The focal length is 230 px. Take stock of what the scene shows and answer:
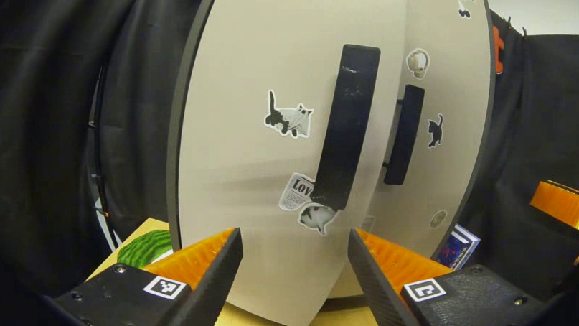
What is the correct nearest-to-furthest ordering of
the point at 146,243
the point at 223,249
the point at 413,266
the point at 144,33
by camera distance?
the point at 413,266
the point at 223,249
the point at 146,243
the point at 144,33

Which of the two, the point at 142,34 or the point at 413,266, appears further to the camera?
the point at 142,34

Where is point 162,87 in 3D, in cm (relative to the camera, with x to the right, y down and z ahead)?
(-37.9, -23.5, 56.8)

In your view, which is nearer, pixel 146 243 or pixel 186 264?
pixel 186 264

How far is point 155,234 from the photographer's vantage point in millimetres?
485

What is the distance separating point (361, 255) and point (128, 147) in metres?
0.732

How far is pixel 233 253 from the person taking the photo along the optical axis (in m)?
0.130

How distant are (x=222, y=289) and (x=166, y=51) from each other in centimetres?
70.3

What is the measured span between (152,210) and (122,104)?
413 mm

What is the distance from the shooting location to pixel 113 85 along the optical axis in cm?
51.1

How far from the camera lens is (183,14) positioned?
1.647 ft

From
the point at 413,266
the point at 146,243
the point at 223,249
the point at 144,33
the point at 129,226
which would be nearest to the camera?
the point at 413,266

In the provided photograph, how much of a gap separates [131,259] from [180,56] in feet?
2.032

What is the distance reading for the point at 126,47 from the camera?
484mm

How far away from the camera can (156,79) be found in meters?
0.557

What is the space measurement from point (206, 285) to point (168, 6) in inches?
31.71

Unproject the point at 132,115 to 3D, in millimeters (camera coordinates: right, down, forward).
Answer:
(-484, -145, 569)

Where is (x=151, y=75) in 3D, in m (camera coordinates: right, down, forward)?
(-0.422, -0.277, 0.550)

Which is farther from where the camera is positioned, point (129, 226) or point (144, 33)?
point (129, 226)

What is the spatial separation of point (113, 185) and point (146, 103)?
1.111ft

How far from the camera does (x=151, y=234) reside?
480 millimetres

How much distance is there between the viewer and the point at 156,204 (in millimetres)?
683

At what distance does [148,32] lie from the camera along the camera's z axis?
501 millimetres
